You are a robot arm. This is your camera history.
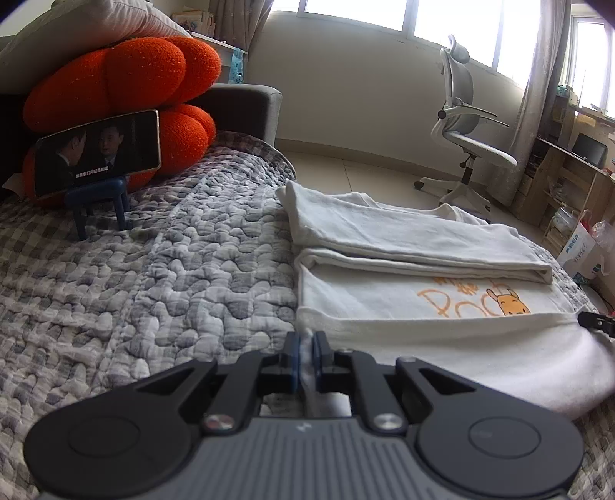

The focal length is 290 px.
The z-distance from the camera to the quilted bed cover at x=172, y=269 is 22cm.
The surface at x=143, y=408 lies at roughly 6cm from the camera.
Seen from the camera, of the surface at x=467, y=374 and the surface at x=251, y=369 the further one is the surface at x=467, y=374.
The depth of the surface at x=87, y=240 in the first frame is 25cm.
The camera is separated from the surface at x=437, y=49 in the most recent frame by 146cm.
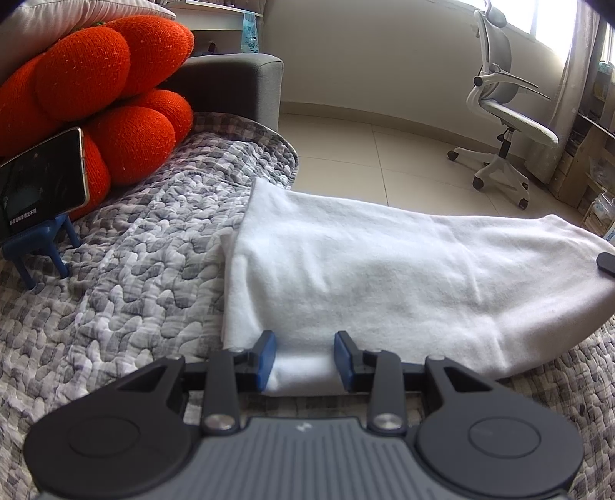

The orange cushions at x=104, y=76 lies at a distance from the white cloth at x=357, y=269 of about 33cm.
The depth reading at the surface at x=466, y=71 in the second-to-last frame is 133cm.
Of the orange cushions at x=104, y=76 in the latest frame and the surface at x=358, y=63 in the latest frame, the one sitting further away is the surface at x=358, y=63 in the latest frame.
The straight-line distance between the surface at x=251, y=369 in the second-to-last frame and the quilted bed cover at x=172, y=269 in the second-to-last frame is 16cm.
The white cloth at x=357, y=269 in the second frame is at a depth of 20cm.
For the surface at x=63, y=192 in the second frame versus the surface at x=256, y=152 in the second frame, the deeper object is the surface at x=256, y=152 in the second frame.
